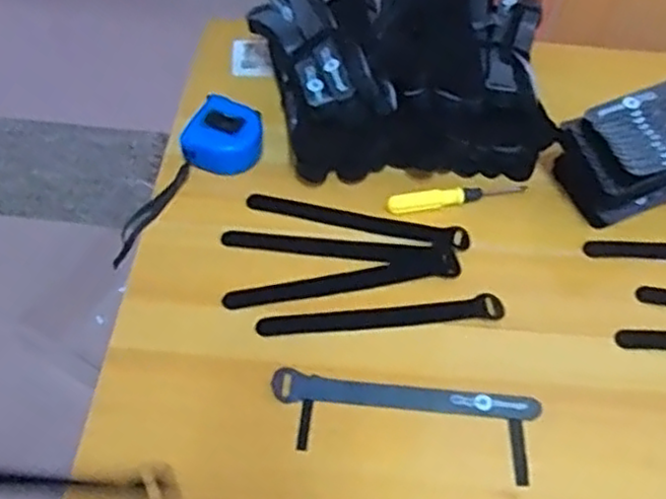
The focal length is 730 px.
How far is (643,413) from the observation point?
534 mm

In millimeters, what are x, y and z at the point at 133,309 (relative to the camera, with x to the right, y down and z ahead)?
(-156, 48, 571)

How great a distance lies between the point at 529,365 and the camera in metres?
0.55

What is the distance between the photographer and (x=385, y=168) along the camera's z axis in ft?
2.26

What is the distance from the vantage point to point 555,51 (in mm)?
859

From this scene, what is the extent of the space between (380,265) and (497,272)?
9.9cm

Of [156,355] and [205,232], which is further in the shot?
[205,232]

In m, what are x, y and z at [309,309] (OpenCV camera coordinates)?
(-0.019, 0.050, 0.587)

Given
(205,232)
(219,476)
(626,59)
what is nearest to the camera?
(219,476)

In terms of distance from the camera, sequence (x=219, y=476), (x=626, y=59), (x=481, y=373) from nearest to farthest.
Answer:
1. (x=219, y=476)
2. (x=481, y=373)
3. (x=626, y=59)

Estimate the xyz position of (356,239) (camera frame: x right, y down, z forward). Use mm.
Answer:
(21, -7, 631)

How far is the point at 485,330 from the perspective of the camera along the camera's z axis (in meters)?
0.57

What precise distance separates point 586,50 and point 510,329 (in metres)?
0.43

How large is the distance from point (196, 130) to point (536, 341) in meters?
0.35

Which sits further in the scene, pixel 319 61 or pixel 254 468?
pixel 319 61

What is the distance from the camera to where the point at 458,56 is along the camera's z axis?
647mm

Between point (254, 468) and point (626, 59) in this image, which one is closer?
point (254, 468)

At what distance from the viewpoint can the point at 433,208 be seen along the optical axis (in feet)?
2.12

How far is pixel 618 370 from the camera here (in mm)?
555

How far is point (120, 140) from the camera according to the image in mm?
1400

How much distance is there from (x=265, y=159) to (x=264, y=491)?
0.32m

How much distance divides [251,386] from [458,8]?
0.39 m

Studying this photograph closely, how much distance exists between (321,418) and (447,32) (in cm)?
36.3
